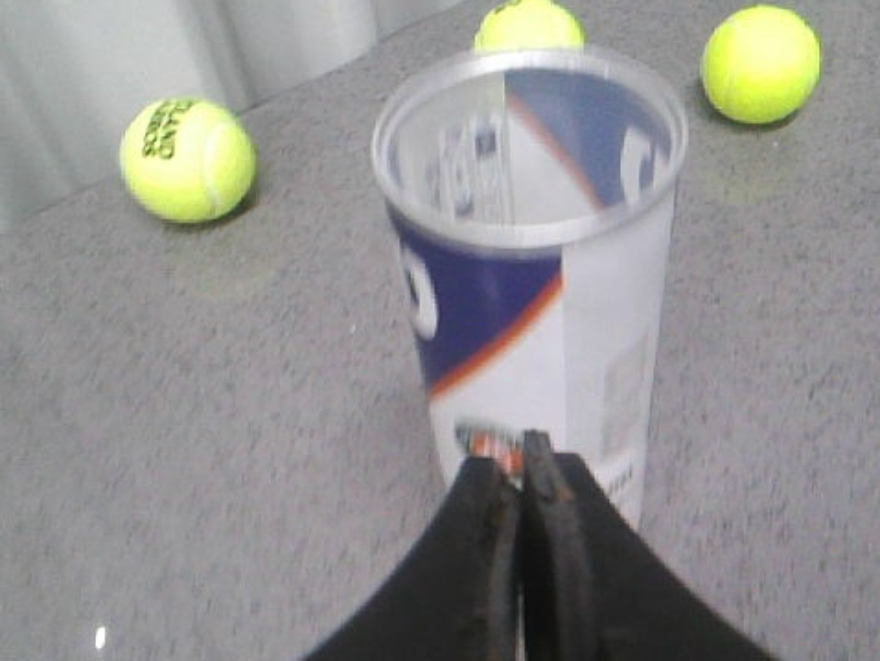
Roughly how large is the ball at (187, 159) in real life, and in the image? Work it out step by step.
Actual size ≈ 6.9 cm
Opposite edges: (187, 98), (187, 221)
Size in pixels = 221 − 98 = 123 px
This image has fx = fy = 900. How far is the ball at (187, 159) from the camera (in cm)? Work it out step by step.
Distance = focal length × actual size / size in pixels = 900 × 6.9 / 123 = 50.5 cm
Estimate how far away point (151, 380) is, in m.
0.450
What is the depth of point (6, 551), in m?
0.392
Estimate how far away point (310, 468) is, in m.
0.408
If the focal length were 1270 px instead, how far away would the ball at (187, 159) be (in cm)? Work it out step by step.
Distance = focal length × actual size / size in pixels = 1270 × 6.9 / 123 = 71.2 cm
